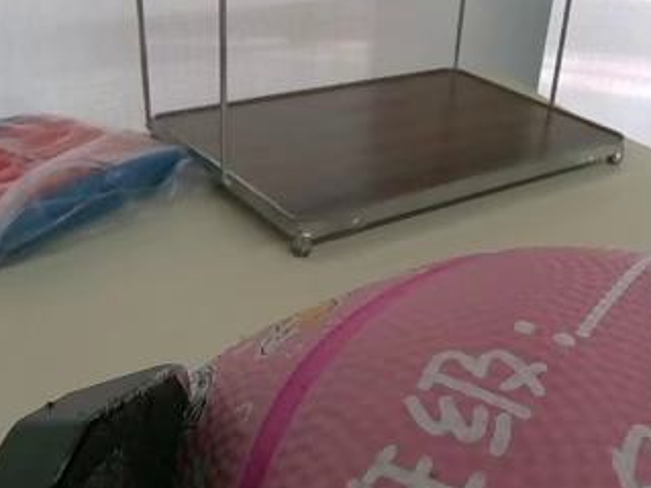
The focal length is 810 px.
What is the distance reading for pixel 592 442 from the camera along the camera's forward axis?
0.077 metres

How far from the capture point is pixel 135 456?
0.280 feet

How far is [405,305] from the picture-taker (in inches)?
3.95

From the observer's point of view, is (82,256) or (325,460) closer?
(325,460)

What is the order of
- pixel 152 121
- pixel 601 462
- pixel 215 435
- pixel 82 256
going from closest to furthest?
1. pixel 601 462
2. pixel 215 435
3. pixel 82 256
4. pixel 152 121

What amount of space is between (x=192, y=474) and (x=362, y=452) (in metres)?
0.025

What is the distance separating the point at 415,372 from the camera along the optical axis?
8.6cm

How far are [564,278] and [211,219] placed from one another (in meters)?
0.442

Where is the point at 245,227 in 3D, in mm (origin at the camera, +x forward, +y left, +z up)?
(524, 51, 10)

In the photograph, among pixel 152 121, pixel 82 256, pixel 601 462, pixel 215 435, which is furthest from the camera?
pixel 152 121

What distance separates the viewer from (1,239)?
1.518 ft

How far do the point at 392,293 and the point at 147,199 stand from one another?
0.454 m

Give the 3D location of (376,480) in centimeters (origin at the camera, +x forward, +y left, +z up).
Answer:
(7.6, -0.5, -2.3)

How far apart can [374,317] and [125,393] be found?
0.101ft

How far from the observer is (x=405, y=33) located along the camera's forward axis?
81.2 centimetres

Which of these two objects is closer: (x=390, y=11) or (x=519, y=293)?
(x=519, y=293)

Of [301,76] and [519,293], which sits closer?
[519,293]

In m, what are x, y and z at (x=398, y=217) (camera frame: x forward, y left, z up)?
(0.534, -0.049, 0.017)

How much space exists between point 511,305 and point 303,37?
0.684m

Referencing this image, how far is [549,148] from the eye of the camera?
650 millimetres

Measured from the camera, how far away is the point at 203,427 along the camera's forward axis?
99mm

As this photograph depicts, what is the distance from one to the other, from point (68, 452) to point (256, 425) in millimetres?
25

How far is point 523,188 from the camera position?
0.594 metres
